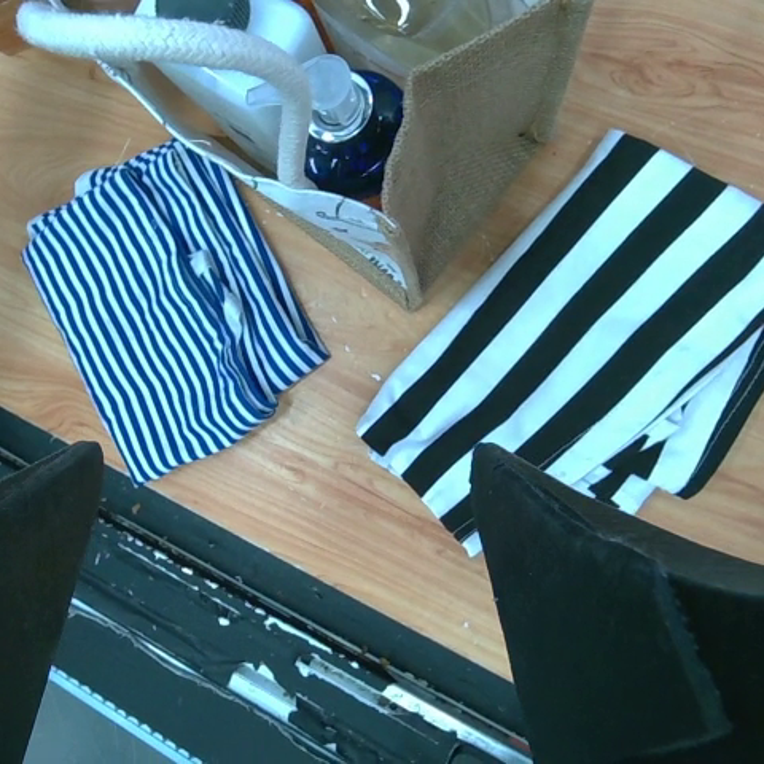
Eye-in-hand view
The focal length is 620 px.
(1) how far left or right do the fingers have to go to be in line with the black-and-white cloth located at 613,350
Use millimeters.
Solution: right 174
(2) Which direction and how far sideways to align the fingertips with the blue-striped cloth located at 179,317, in millimeters?
Solution: left 81
(3) Where along the depth axis is the black-and-white cloth located at 613,350, counting from the camera, in millimeters? Number only.
Solution: 341
(4) Is the bag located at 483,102 less than 500 mm from the gripper's fingertips?
Solution: Yes.
